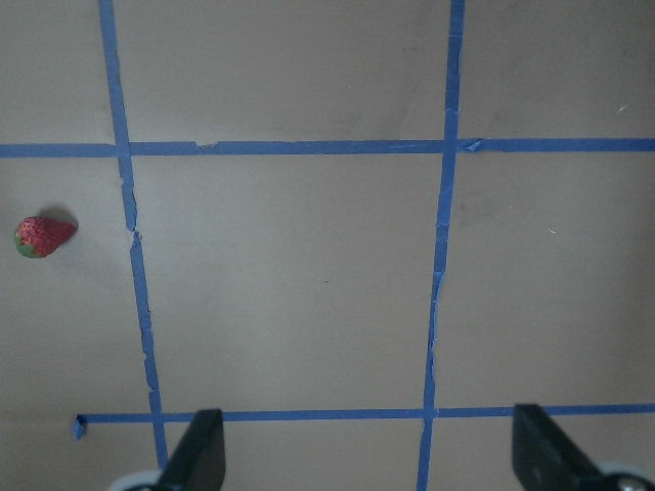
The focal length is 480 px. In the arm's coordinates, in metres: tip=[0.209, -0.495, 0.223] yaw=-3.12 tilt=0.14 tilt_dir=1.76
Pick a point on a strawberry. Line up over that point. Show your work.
Strawberry: at (39, 234)
Going straight down, the gripper lands at: (339, 250)
Offset right in the picture ≈ -0.217 m
Offset up in the picture ≈ 0.026 m
Picture right, in the arm's axes = (cos(yaw), sin(yaw)) = (cos(-3.12), sin(-3.12)) = (-1.000, -0.022)
Picture up, in the arm's axes = (-sin(yaw), cos(yaw)) = (0.022, -1.000)
Move = offset right · picture right + offset up · picture up = -0.217 · (-1.000, -0.022) + 0.026 · (0.022, -1.000) = (0.218, -0.021) m
New position = tip + move = (0.209, -0.495) + (0.218, -0.021) = (0.427, -0.516) m
Length of the move = √(0.218² + (-0.021)²) = 0.219 m
Lined up already (within 0.02 m)? 0.219 ≥ 0.02, so no
